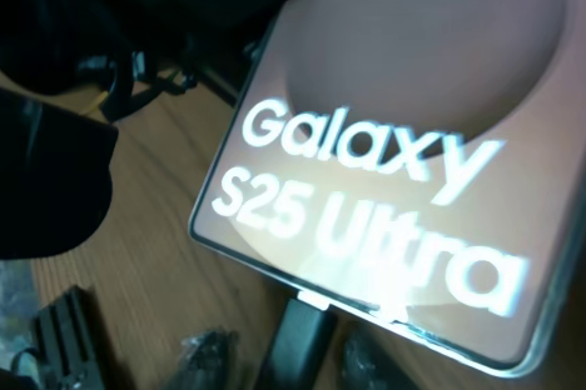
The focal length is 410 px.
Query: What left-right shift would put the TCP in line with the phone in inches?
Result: right 1.0 inches
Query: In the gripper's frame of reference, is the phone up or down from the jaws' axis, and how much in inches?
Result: up 1.9 inches
